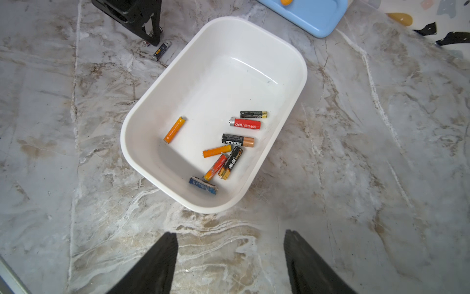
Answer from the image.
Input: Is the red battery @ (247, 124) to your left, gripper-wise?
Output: No.
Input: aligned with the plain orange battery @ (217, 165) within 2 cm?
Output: No.
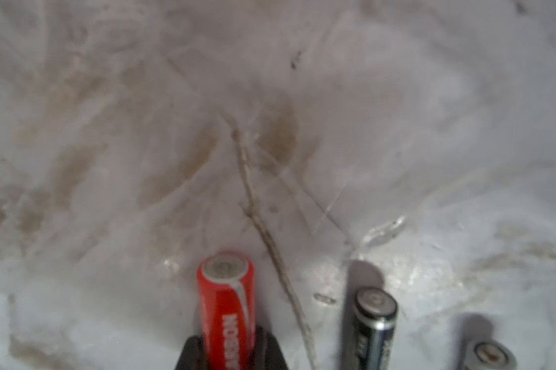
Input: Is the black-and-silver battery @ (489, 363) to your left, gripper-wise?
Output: No.
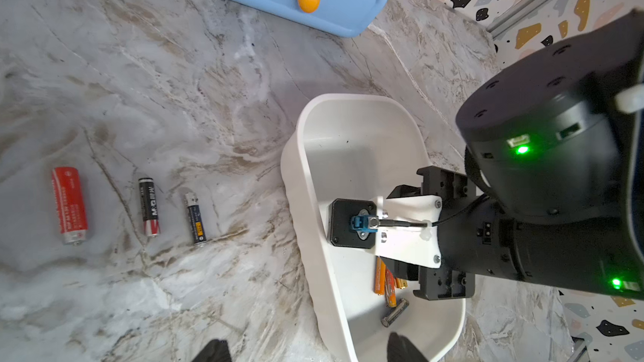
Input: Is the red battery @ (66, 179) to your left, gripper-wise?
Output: Yes.
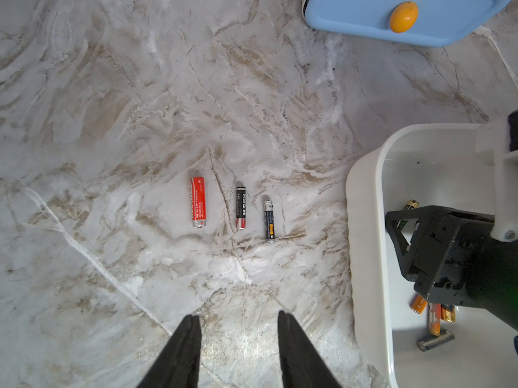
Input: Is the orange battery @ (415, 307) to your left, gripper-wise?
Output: No.
